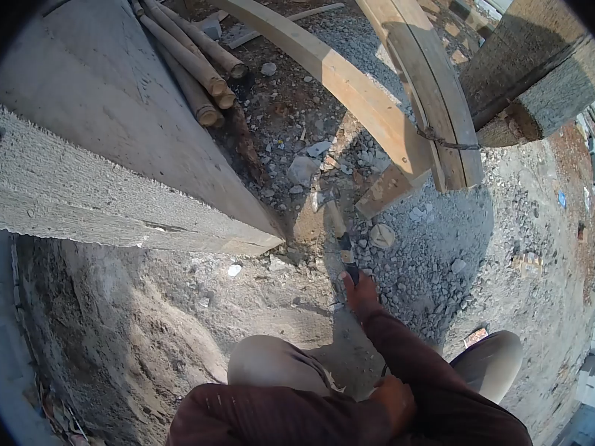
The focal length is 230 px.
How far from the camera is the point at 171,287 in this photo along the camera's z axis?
602mm

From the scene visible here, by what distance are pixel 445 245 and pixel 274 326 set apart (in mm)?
582

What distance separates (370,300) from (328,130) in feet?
1.678

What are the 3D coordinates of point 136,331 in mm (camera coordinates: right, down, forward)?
(-613, 392, 629)

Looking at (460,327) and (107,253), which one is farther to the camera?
(107,253)

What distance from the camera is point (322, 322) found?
0.601m

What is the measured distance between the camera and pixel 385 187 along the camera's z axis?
15.91 inches

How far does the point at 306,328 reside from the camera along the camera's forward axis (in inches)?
23.05

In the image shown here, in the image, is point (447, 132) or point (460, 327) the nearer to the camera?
point (447, 132)

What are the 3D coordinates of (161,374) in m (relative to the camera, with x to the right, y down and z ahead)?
(-0.539, 0.571, 0.621)

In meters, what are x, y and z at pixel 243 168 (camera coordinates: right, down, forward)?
(-0.174, -0.175, 0.708)

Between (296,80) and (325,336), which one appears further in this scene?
(296,80)

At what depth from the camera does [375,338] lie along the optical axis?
16.74 inches

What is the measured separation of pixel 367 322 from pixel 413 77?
0.470 metres

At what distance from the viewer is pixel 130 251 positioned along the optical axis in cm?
63.6

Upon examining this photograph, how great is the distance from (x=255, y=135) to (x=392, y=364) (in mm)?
729

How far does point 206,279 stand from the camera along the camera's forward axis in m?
0.624

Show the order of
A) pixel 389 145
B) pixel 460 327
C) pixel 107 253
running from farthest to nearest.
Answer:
1. pixel 107 253
2. pixel 460 327
3. pixel 389 145

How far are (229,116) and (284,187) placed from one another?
0.334m

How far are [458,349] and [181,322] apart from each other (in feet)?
3.067

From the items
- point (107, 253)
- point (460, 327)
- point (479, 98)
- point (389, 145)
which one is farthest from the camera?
point (107, 253)

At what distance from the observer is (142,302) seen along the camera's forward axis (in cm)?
60.9

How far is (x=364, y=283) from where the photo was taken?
53.1 cm
